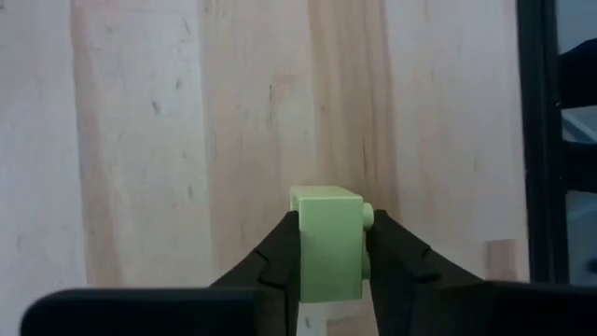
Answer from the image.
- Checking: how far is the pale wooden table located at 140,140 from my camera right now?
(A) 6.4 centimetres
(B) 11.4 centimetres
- (B) 11.4 centimetres
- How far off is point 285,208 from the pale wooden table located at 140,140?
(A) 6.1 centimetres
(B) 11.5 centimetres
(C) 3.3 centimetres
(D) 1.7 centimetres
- (A) 6.1 centimetres
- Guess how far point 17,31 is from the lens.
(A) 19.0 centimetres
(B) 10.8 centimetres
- (B) 10.8 centimetres
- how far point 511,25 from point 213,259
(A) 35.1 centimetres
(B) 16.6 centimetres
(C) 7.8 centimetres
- (B) 16.6 centimetres
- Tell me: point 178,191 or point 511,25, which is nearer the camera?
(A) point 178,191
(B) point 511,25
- (A) point 178,191
